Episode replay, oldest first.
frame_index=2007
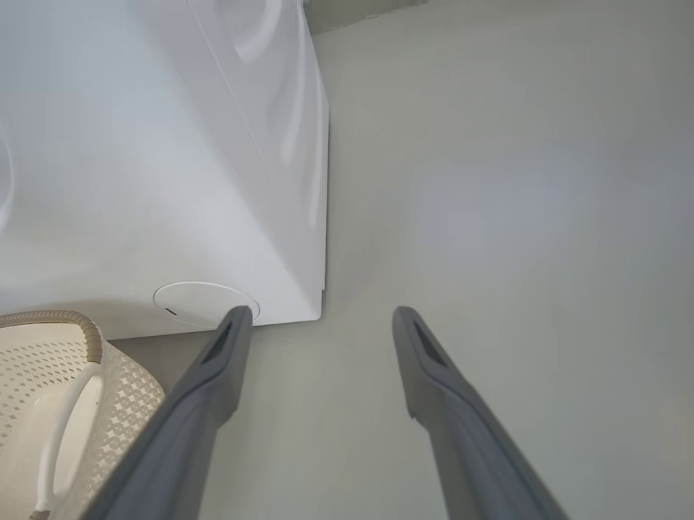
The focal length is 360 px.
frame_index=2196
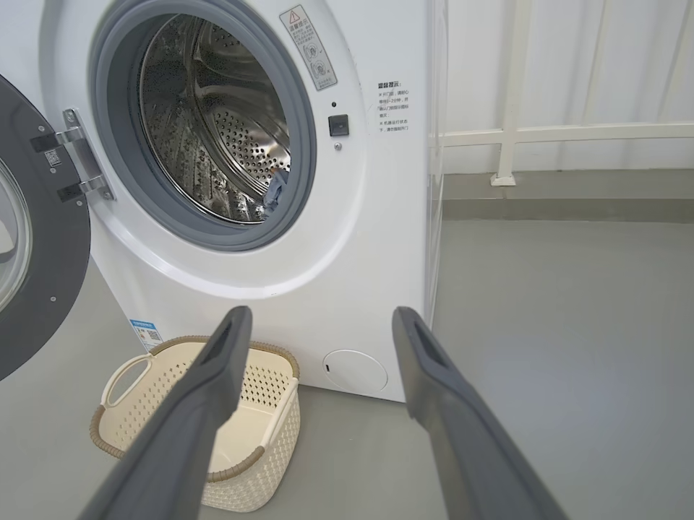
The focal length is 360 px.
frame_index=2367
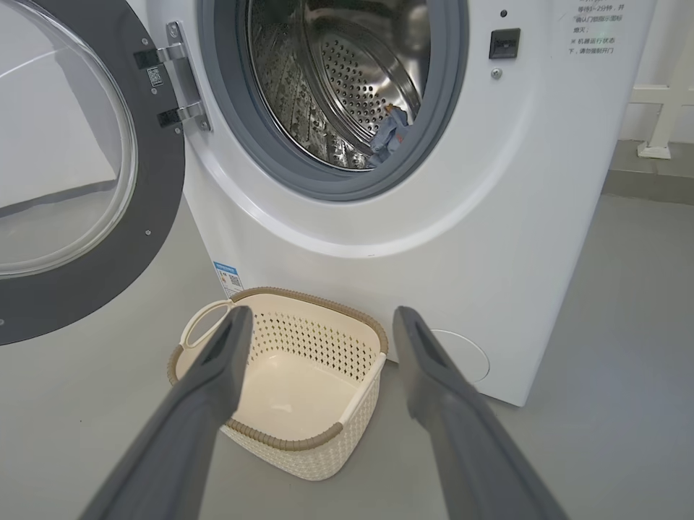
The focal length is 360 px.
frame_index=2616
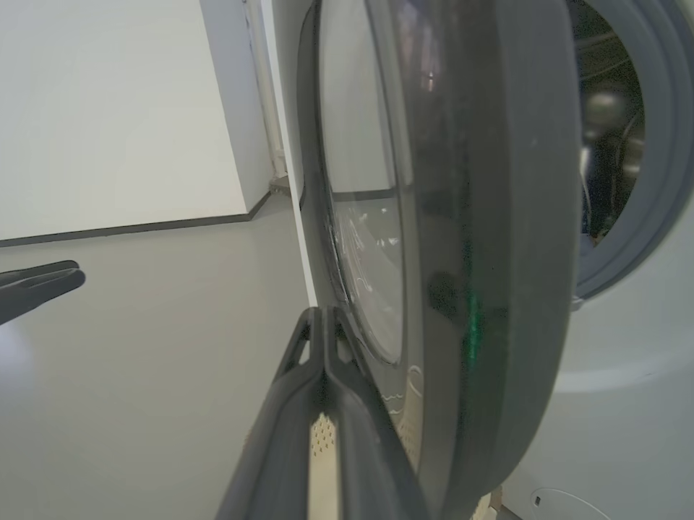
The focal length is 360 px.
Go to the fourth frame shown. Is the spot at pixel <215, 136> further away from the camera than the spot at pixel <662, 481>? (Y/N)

Y.

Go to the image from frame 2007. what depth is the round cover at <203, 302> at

13.4 inches.

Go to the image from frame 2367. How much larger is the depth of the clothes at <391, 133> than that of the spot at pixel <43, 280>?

5.2 inches.

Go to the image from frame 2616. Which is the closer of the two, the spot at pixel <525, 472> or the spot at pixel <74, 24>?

The spot at pixel <525, 472>.

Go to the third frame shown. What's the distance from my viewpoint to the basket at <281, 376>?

23.4 inches.

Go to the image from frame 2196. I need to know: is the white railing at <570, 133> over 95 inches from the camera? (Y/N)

N.

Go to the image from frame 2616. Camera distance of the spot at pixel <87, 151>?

53.8 inches.

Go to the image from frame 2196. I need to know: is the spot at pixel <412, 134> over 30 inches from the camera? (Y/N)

N.

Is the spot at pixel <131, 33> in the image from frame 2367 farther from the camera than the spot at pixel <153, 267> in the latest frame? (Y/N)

N.

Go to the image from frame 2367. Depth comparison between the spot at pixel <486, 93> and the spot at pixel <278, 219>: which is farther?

The spot at pixel <278, 219>.

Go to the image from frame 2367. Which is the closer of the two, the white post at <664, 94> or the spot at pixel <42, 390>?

The spot at pixel <42, 390>.

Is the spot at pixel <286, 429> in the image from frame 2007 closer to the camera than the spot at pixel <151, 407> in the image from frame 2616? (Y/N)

Y.

